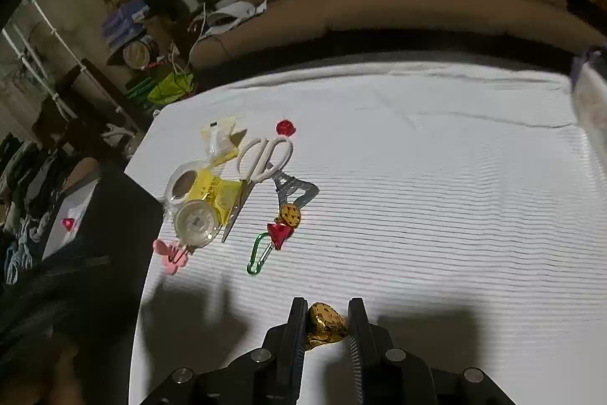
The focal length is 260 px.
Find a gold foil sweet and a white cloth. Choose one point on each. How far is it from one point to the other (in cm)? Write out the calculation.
Gold foil sweet: pixel (325, 325), depth: about 11.4 cm
White cloth: pixel (453, 222), depth: about 20.6 cm
Difference in the image plane: about 12.5 cm
Depth difference = 20.6 - 11.4 = 9.2 cm
Straight-line distance = sqrt(difference in the image plane^2 + depth difference^2) = sqrt(12.5^2 + 9.2^2) = 15.5 cm
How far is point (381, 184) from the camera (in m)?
0.241
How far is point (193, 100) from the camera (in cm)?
43.7
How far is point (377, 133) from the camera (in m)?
0.270
